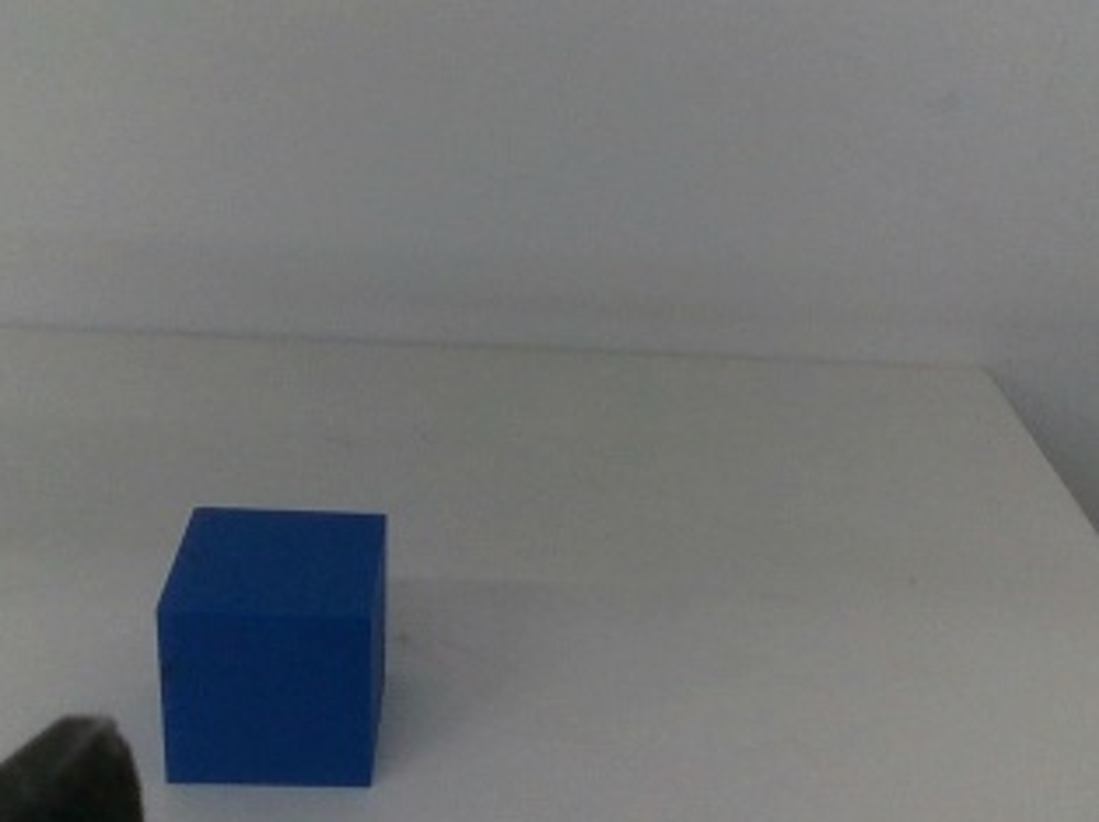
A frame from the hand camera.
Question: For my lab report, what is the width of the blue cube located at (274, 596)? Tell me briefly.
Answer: I'd put it at 5.2 cm.

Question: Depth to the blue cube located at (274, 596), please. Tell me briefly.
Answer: Roughly 37.7 cm.

